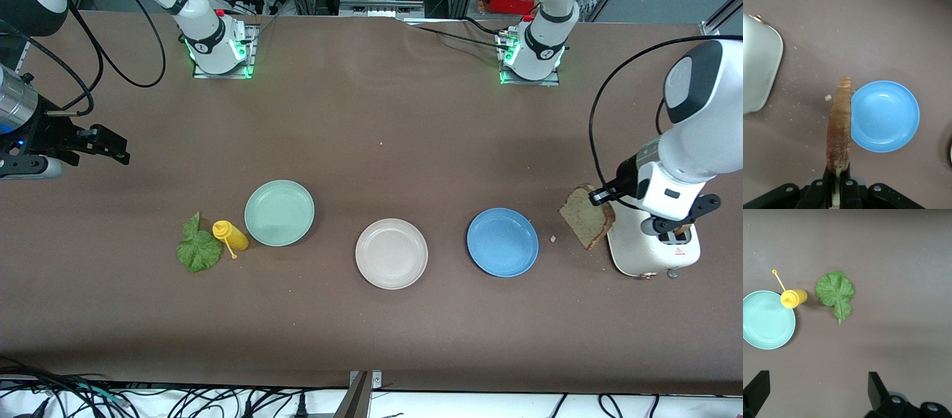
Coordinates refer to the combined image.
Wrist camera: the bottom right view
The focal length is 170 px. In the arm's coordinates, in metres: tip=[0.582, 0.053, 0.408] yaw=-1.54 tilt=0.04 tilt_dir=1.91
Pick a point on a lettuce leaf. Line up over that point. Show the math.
Lettuce leaf: pixel (835, 293)
Where the gripper would land: (831, 316)
Error right in the image ≈ 0.015 m
Error up in the image ≈ 0.077 m
Image right, in the arm's axes = (cos(yaw), sin(yaw)) = (cos(-1.54), sin(-1.54)) = (0.031, -1.000)
Image up, in the arm's axes = (-sin(yaw), cos(yaw)) = (1.000, 0.031)
Move = error right × image right + error up × image up = 0.015 × (0.031, -1.000) + 0.077 × (1.000, 0.031) = (0.077, -0.013) m
Goal = tip + move = (0.582, 0.053) + (0.077, -0.013) = (0.659, 0.040) m
Distance to move = √(0.077² + (-0.013)²) = 0.078 m
Lined up before the move (within 0.02 m)? 0.078 ≥ 0.02, so no
